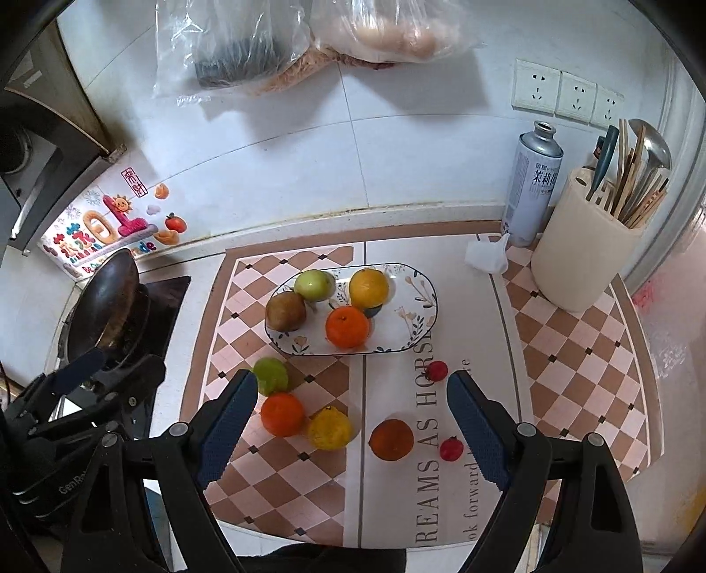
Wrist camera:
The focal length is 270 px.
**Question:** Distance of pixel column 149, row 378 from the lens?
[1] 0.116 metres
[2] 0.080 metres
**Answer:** [1]

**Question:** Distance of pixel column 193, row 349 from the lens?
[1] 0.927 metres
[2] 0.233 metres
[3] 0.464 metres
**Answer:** [3]

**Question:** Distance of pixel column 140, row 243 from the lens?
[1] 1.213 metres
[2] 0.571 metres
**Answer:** [2]

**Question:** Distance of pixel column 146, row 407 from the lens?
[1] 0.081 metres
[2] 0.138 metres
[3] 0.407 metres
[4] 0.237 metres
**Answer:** [3]

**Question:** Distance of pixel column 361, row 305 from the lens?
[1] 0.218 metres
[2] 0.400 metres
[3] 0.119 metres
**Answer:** [2]

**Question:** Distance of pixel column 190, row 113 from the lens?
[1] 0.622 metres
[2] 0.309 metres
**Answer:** [2]

